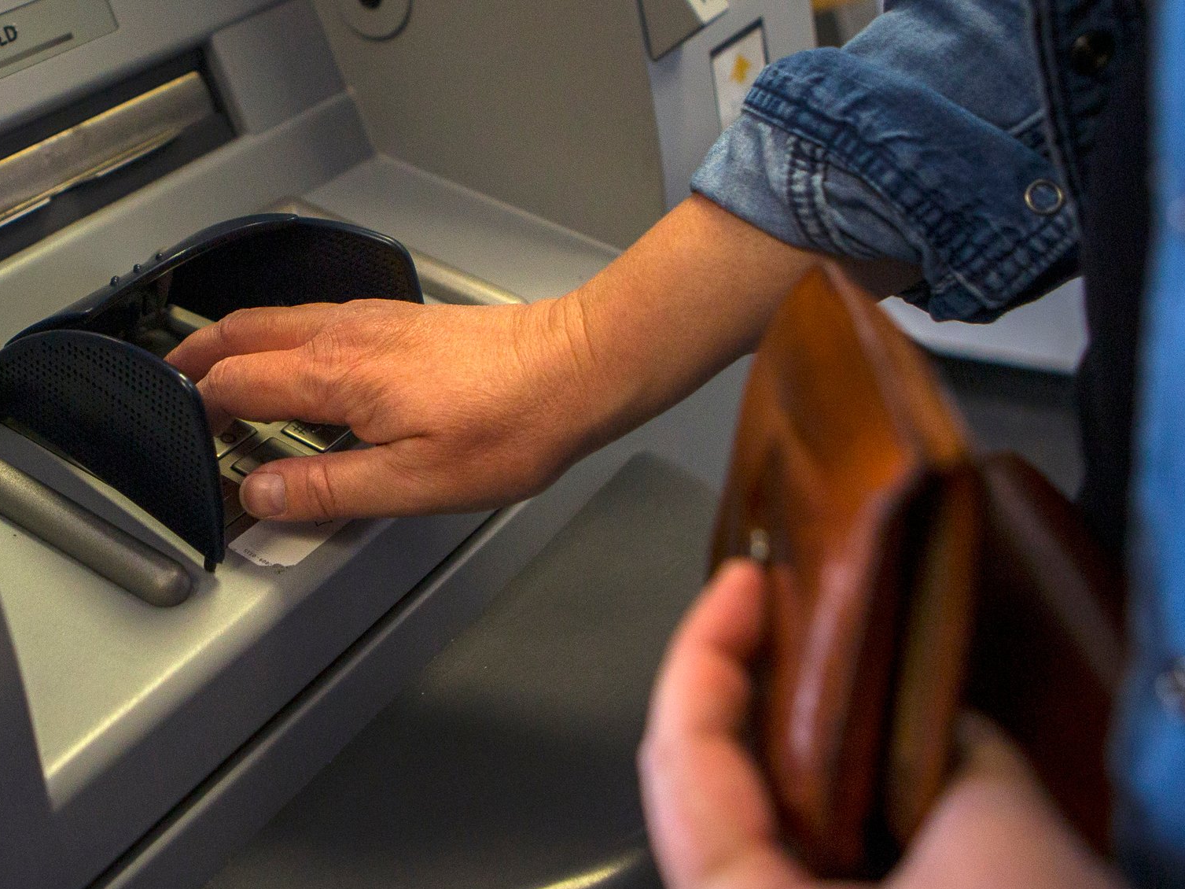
Where along the depth axis is the cash dispenser slot @ (44,178), counting from the camera in centimeters? Reply in plain English. Answer: The cash dispenser slot @ (44,178) is at a depth of 69.8 cm.
Which one is closer to the lens, the rolled-up denim cuff or the brown leather wallet @ (905,592), in this image? Reply in plain English. Answer: Comparing the rolled-up denim cuff and the brown leather wallet @ (905,592), the smaller distance from the camera belongs to the brown leather wallet.
Between the brown leather wallet @ (905,592) and the cash dispenser slot @ (44,178), what's the distance in centimeters? Reply in plain English. Answer: The actual distance between the brown leather wallet @ (905,592) and the cash dispenser slot @ (44,178) is close to 46.6 cm.
